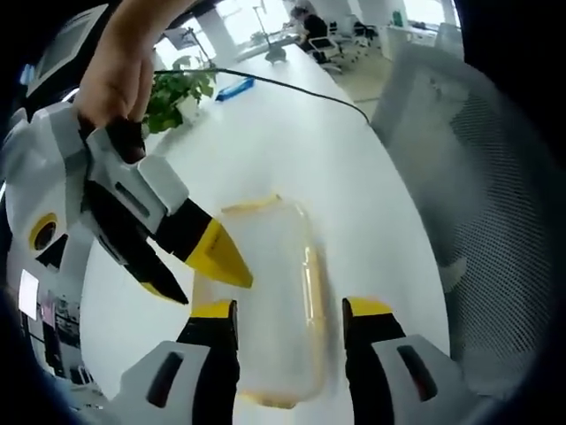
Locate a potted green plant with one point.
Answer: (177,93)
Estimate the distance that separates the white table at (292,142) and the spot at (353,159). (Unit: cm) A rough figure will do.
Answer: 12 cm.
